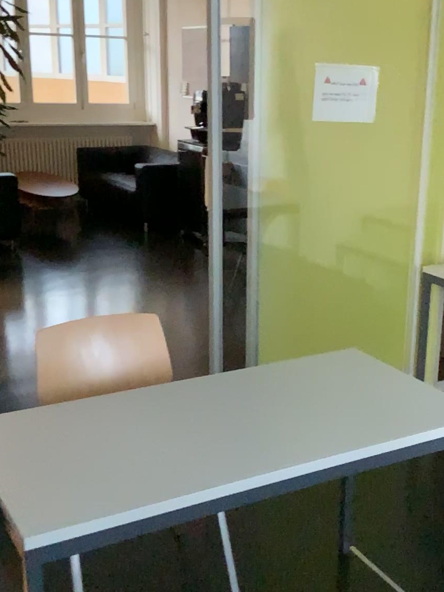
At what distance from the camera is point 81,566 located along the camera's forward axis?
2.67 meters

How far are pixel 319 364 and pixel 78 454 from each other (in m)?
0.86

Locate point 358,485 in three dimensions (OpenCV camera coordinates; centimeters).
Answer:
(54, 75, 326)

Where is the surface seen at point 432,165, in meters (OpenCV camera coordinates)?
(0.94, -0.58, 3.65)

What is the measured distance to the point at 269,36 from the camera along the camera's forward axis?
321 cm

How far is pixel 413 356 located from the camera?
12.8 feet

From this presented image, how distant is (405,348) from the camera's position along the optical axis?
3.90 meters

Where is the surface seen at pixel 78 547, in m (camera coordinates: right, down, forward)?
(-0.28, 0.49, 1.65)

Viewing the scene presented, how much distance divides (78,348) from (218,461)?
0.83 meters

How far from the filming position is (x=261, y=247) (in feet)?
11.3

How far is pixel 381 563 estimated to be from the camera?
8.89 feet

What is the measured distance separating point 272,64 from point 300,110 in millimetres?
232

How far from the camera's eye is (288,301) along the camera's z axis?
3569mm

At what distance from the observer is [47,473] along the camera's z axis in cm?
182

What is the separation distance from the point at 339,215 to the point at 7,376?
200 cm

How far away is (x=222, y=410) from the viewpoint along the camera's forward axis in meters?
2.15
